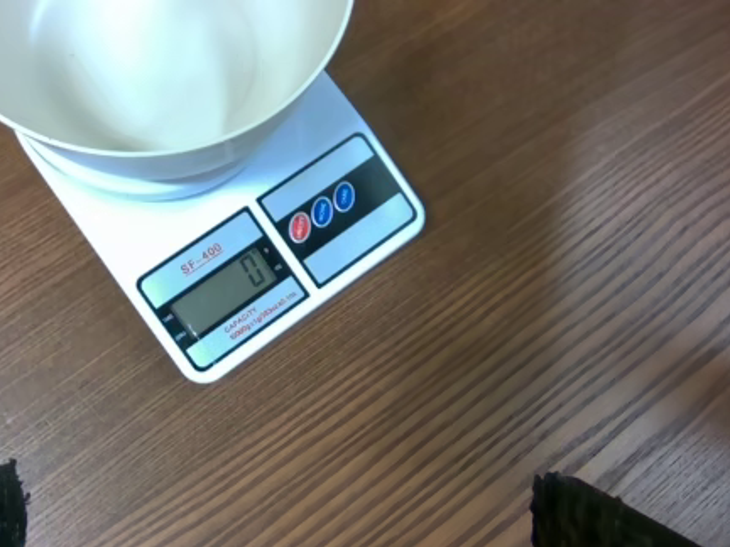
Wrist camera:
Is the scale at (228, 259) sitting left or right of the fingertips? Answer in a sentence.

For alignment with the scale at (228, 259), the direction of travel is left.

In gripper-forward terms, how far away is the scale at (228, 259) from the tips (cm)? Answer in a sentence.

The scale at (228, 259) lies ahead of the gripper tips, along the gripper axis, by 18.4 cm.

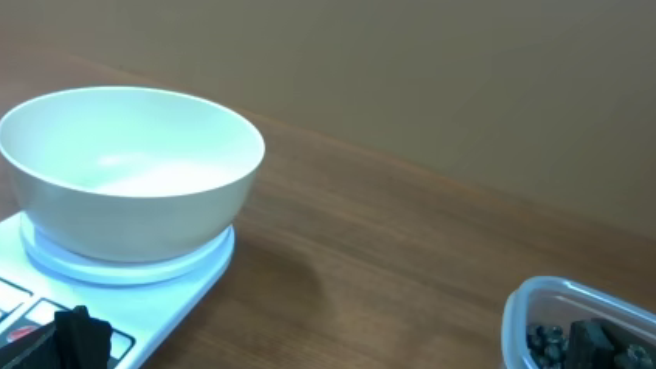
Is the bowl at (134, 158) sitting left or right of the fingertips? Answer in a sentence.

For alignment with the bowl at (134, 158), the direction of travel is left.

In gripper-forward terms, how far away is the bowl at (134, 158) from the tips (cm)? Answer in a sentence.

The bowl at (134, 158) lies ahead of the gripper tips, along the gripper axis, by 29.4 cm.

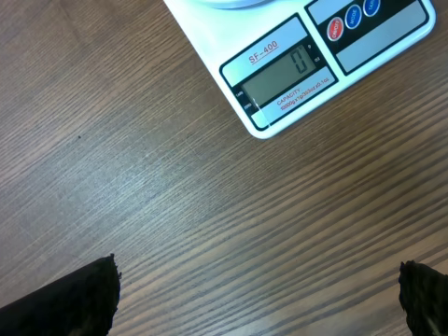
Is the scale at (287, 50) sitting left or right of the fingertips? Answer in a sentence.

For alignment with the scale at (287, 50), the direction of travel is right.

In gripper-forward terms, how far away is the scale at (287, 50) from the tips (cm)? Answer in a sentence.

The scale at (287, 50) lies ahead of the gripper tips, along the gripper axis, by 15.6 cm.

